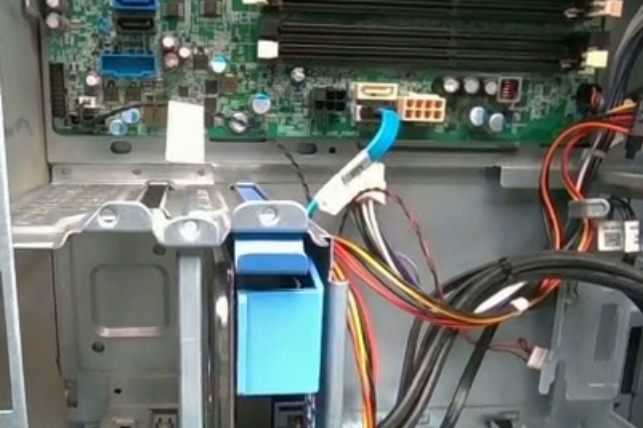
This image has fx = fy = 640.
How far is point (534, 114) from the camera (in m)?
0.289
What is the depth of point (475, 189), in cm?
31.0
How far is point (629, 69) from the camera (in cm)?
27.9
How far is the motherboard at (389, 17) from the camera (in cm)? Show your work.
Real span: about 23.7 cm
Edges: (44, 17), (611, 17)
Span in pixels = 611 - 44 = 567 px
Distance = focal length * real span / span in pixels = 640 * 23.7 / 567 = 26.8 cm
